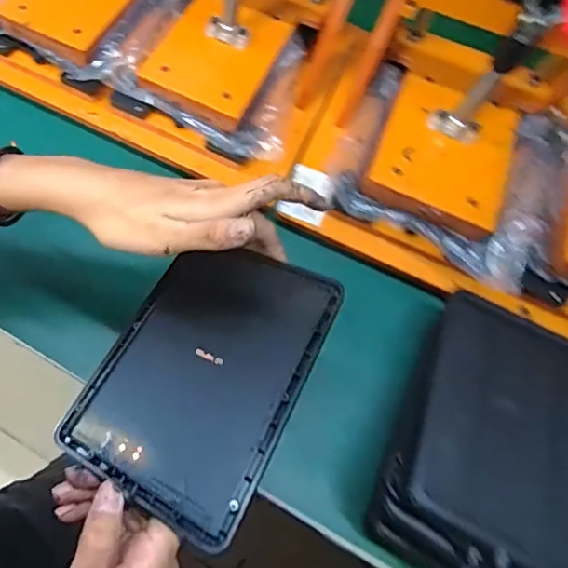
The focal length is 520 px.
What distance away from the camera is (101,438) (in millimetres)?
311

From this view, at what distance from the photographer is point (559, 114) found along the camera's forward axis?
499 mm

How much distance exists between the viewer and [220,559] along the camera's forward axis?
107.0cm

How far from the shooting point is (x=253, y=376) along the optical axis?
12.72 inches

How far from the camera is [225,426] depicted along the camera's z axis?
31.0cm

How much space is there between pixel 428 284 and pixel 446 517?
0.177 meters

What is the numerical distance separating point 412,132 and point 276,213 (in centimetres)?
14.1

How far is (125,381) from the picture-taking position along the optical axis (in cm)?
32.9

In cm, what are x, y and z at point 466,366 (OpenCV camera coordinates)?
(12.3, 5.1, 41.2)

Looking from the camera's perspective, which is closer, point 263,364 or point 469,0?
point 263,364

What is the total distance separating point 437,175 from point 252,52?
0.215 metres

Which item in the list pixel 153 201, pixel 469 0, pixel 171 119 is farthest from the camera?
pixel 171 119

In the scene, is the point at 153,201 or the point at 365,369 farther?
the point at 365,369

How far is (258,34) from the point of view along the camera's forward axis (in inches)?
19.05

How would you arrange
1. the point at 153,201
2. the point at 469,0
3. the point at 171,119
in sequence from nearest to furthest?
the point at 153,201
the point at 469,0
the point at 171,119

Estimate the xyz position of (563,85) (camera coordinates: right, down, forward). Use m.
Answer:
(0.253, -0.188, 0.499)

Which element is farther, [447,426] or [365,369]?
[365,369]

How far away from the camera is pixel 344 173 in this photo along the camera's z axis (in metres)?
0.471

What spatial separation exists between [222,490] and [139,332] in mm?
108

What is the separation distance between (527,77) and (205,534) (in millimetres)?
466

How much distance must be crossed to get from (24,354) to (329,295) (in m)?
0.953

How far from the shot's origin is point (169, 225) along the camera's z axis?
294mm

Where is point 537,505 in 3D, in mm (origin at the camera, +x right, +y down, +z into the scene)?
(148, 126, 381)
